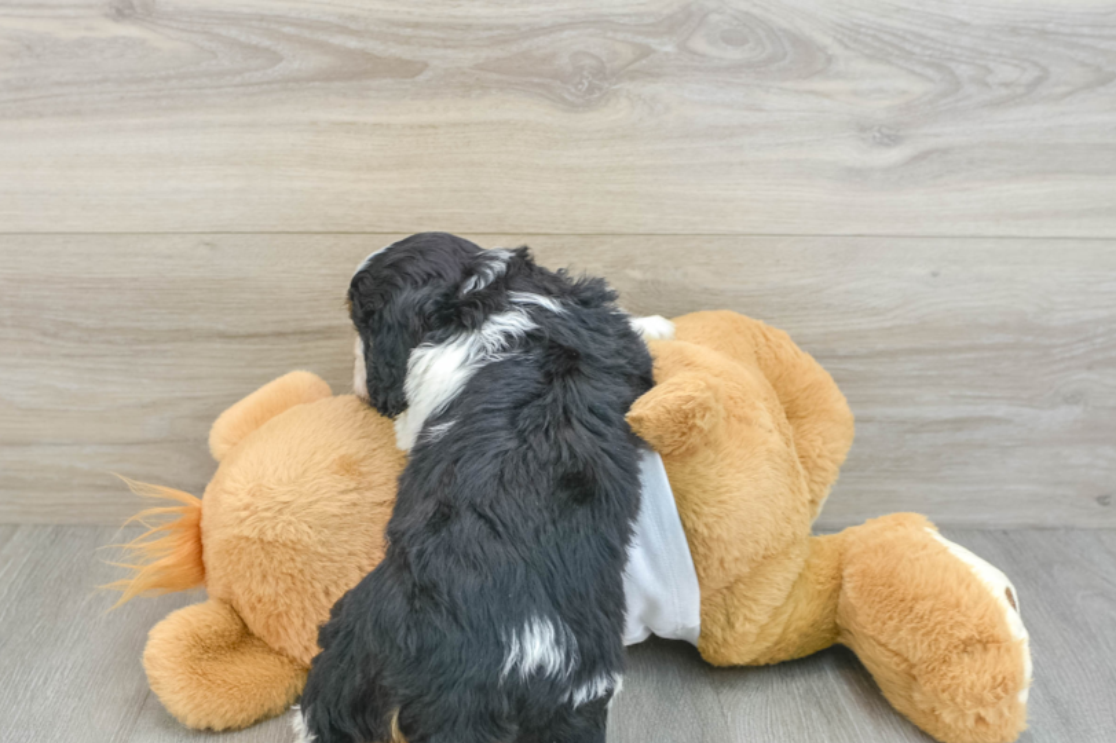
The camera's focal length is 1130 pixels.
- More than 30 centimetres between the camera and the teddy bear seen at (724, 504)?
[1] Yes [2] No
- [1]
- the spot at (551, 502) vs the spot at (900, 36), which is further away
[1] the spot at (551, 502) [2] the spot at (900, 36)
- [2]
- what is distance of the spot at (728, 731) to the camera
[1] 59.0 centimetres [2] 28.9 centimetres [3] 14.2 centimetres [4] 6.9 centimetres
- [1]
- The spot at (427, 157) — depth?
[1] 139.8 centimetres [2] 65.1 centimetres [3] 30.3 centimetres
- [2]
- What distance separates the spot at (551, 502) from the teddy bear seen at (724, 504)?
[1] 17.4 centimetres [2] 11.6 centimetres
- [2]
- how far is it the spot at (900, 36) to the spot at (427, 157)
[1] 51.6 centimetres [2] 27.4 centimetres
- [2]
